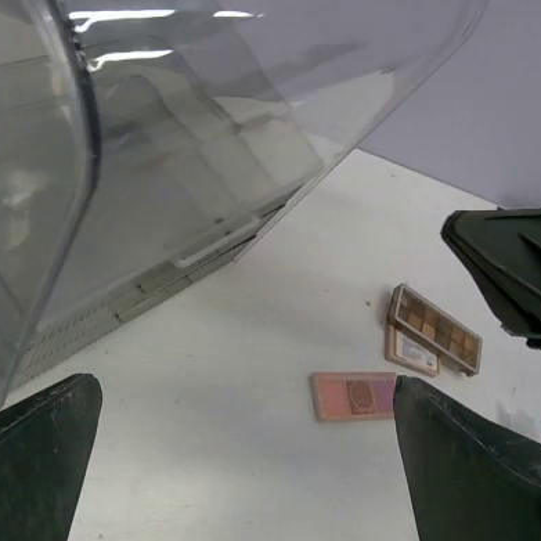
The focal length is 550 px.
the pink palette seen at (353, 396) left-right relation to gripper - right
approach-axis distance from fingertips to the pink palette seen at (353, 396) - 0.203 m
